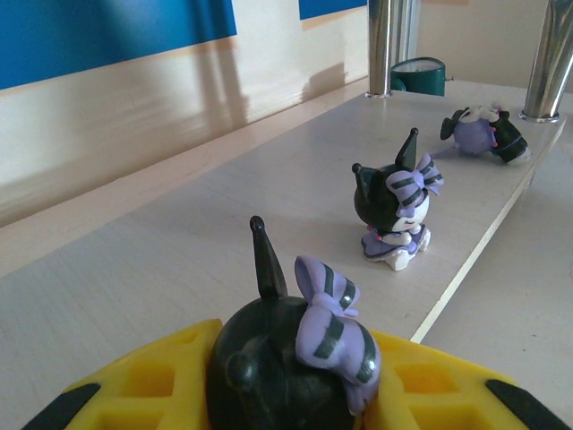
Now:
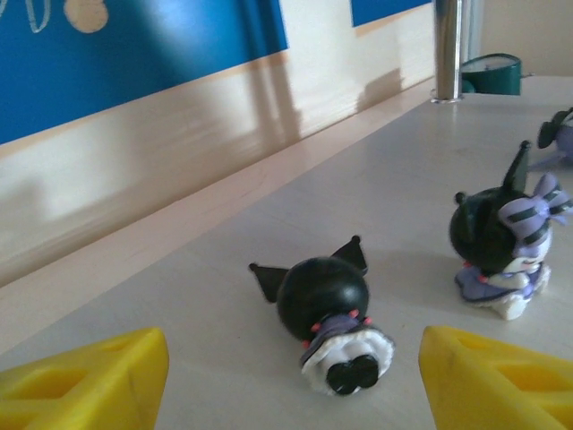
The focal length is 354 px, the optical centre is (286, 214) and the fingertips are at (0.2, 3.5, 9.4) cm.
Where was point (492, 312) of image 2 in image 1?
[386, 265]
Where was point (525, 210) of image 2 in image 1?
[404, 179]
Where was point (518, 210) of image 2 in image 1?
[400, 179]
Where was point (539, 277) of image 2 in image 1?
[421, 237]
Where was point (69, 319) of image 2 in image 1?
[9, 279]
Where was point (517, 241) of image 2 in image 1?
[399, 204]
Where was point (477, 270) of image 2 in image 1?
[375, 231]
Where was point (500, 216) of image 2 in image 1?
[387, 184]
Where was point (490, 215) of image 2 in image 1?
[382, 184]
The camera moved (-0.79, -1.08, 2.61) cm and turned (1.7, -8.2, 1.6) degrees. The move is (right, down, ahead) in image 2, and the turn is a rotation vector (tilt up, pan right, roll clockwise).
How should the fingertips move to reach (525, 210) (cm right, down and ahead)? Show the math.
Same point in image 1: (404, 179)
Lens distortion: small
Corrected for the turn = (404, 179) rotated by (-1.7, 8.2, -1.6) degrees = (462, 184)
Disparity in x = 462 - 525 = -63 px
Pixels from centre = 462 - 286 = 176 px
Depth = (focal length · move right - pixels from centre · move ahead) / disparity = (354 · (-0.79) - 176 · 2.61) / (-63) = (-279.66 - 459.36) / (-63) = -739.02 / (-63) = 11.7 cm
Right of the camera = (x - centre x) · depth / focal length = (525 - 286) · 11.7 / 354 = 7.9 cm
Down from the camera = (y - centre y) · depth / focal length = (210 - 214) · 11.7 / 354 = -0.1 cm
Offset = (right, down, depth) - fingertips = (7.9, -0.1, 11.7) - (0.2, 3.5, 9.4) = (7.7, -3.6, 2.3) cm
Between the fingers? no
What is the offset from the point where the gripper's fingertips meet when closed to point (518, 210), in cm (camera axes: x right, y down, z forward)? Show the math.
Same point in image 1: (400, 179)
Lens distortion: small
Corrected for the turn = (400, 179) rotated by (-1.7, 8.2, -1.6) degrees = (458, 184)
Disparity in x = 458 - 518 = -60 px
Pixels from centre = 458 - 286 = 172 px
Depth = (focal length · move right - pixels from centre · move ahead) / disparity = (354 · (-0.79) - 172 · 2.61) / (-60) = (-279.66 - 448.92) / (-60) = -728.58 / (-60) = 12.1 cm
Right of the camera = (x - centre x) · depth / focal length = (518 - 286) · 12.1 / 354 = 7.9 cm
Down from the camera = (y - centre y) · depth / focal length = (210 - 214) · 12.1 / 354 = -0.1 cm
Offset = (right, down, depth) - fingertips = (7.9, -0.1, 12.1) - (0.2, 3.5, 9.4) = (7.7, -3.6, 2.7) cm
Between the fingers? no
